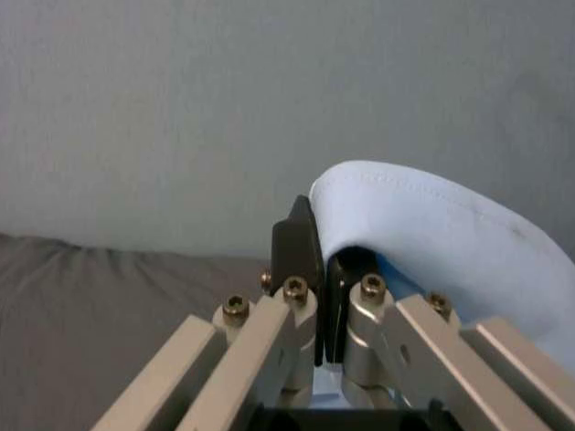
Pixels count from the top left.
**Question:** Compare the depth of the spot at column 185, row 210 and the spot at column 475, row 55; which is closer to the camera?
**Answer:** The spot at column 475, row 55.

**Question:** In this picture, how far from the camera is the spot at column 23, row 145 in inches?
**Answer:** 16.4 inches.

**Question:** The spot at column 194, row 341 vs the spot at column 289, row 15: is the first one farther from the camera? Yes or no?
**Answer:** No.

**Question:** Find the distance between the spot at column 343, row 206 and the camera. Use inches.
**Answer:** 4.7 inches.

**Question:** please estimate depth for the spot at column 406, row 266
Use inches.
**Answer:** 4.8 inches.

